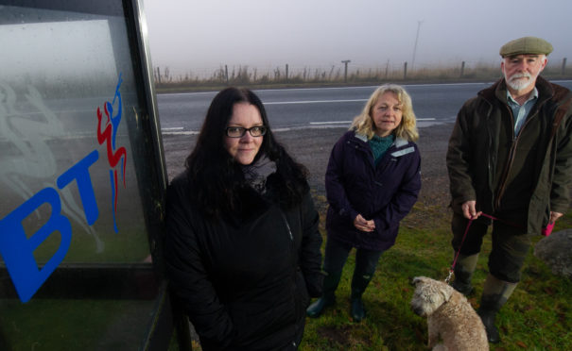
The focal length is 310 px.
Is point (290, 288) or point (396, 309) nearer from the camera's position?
point (290, 288)

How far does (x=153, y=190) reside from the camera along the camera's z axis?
1448 millimetres

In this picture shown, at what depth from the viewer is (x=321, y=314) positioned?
111 inches

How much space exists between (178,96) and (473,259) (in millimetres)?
14977

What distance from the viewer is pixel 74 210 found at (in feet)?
3.15

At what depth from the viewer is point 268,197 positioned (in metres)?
1.54

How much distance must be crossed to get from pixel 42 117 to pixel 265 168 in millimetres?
947

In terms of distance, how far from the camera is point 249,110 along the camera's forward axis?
150 cm

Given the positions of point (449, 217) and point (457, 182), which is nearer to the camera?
point (457, 182)

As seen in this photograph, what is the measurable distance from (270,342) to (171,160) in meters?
5.15

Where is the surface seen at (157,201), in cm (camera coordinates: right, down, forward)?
(-60, 12, 147)

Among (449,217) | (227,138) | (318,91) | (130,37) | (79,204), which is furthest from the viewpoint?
(318,91)

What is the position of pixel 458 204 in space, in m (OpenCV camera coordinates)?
(1.43, 0.24, 2.62)

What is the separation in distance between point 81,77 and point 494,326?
11.0 feet

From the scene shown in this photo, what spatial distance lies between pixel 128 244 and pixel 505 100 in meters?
2.64

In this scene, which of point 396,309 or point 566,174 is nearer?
point 566,174

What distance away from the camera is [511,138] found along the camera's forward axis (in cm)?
232

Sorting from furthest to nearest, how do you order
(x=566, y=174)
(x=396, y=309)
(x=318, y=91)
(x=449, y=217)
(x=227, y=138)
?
1. (x=318, y=91)
2. (x=449, y=217)
3. (x=396, y=309)
4. (x=566, y=174)
5. (x=227, y=138)

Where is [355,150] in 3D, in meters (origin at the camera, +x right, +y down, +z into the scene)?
(0.53, -0.19, 2.40)

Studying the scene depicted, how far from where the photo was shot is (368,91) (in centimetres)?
1583

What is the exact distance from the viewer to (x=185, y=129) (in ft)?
28.4

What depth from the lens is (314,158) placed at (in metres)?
6.33

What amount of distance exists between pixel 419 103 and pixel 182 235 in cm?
1258
